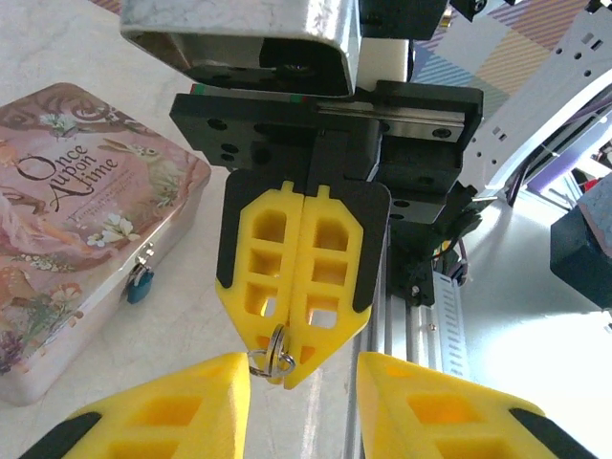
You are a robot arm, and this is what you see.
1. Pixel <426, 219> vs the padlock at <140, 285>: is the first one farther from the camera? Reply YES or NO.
NO
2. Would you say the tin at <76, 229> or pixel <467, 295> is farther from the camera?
pixel <467, 295>
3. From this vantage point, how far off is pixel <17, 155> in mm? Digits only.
304
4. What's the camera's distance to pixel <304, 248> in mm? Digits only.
115
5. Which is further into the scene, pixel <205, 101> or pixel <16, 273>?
pixel <16, 273>
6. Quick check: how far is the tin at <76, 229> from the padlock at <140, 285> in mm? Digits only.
71
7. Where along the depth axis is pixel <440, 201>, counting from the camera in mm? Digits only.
151
